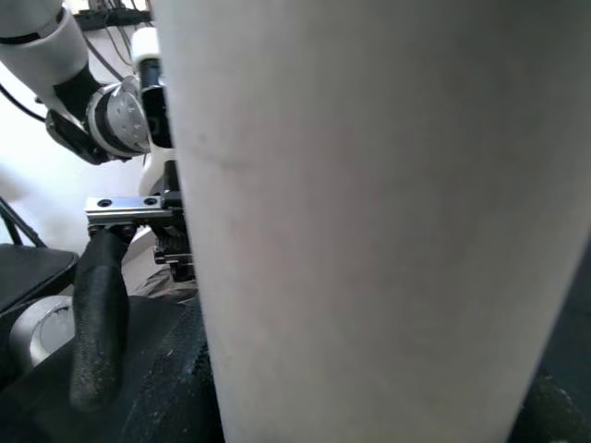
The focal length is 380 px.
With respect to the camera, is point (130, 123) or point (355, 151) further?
point (130, 123)

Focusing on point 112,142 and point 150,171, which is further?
point 112,142

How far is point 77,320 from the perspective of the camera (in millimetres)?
137

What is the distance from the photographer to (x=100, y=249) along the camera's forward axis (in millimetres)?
168

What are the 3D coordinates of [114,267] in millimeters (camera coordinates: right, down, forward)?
(-79, 22, 163)

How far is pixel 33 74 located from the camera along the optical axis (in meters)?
0.289

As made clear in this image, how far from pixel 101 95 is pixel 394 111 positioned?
1.130 feet

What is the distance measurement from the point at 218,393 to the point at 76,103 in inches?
13.39

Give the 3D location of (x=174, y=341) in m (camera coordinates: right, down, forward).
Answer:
(-0.023, 0.023, 0.070)

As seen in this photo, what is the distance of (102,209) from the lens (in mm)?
181

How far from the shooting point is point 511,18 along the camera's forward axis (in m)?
0.039

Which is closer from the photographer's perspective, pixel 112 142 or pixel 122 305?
pixel 122 305

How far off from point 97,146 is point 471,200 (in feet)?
1.206

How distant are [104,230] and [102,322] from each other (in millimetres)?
57

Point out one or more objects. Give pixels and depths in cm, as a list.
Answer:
- leg (369, 221): 4.8 cm

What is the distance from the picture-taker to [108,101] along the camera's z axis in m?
0.315

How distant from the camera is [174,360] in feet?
0.214

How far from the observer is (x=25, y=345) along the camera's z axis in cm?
32.0
